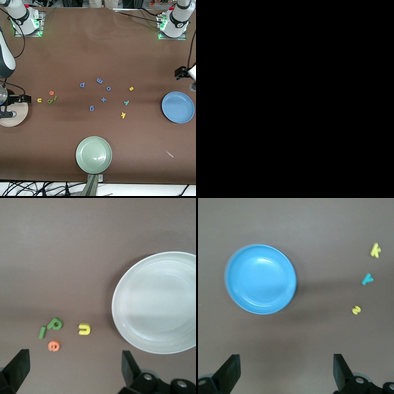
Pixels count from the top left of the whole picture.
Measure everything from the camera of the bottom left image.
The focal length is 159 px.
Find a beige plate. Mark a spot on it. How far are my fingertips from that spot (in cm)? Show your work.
Where the fingertips would meet: pixel (77, 354), depth: about 16.4 cm
Beige plate: pixel (165, 302), depth: about 30.8 cm
Forward = object depth - fingertip depth = 30.8 - 16.4 = 14.4 cm
Right of the fingertips: about 16.4 cm
Down from the fingertips: about -4.9 cm
Total distance = sqrt(forward^2 + right^2 + down^2) = sqrt(14.4^2 + 16.4^2 + (-4.9)^2) = 22.4 cm
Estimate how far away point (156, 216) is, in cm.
27.3
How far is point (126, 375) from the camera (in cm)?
13.0
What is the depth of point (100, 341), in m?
0.352
